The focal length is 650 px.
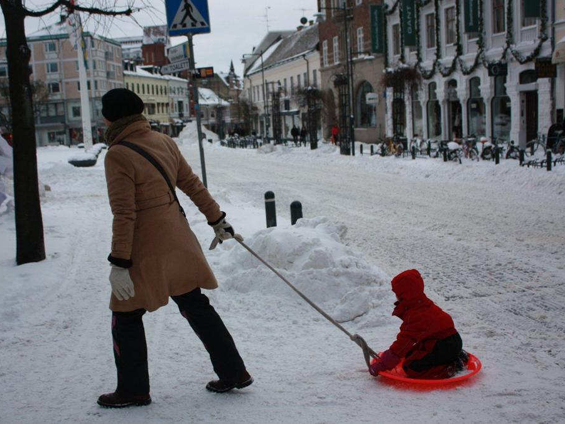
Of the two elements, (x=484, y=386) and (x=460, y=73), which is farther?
(x=460, y=73)

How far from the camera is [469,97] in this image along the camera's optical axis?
3180 cm

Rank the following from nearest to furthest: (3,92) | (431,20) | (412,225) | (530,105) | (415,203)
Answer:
(412,225), (415,203), (530,105), (431,20), (3,92)

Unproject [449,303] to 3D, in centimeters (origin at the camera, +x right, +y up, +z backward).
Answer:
(157, -86, -614)

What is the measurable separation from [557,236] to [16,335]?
715 centimetres

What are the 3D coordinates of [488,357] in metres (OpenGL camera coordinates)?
(1.46, -1.03, -4.62)

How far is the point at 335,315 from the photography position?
5705 millimetres

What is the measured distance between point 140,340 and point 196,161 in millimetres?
30013

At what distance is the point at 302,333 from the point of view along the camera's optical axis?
17.8ft

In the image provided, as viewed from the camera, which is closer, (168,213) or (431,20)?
(168,213)

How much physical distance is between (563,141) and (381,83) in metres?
17.4

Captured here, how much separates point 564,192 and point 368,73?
30.5 metres

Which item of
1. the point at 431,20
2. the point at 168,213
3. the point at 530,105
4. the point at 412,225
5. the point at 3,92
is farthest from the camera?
the point at 3,92

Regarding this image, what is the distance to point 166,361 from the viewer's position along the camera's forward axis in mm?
4841

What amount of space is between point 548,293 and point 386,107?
36.2 meters

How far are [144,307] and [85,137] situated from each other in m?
32.5

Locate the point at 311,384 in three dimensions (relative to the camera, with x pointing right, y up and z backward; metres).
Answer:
(0.19, -1.13, -4.25)

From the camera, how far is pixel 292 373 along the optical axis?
449 centimetres

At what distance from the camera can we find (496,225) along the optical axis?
10.3 metres

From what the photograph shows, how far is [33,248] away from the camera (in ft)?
25.8

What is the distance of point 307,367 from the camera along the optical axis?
15.1 feet

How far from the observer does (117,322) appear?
387 cm

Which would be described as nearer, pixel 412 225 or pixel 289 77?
pixel 412 225
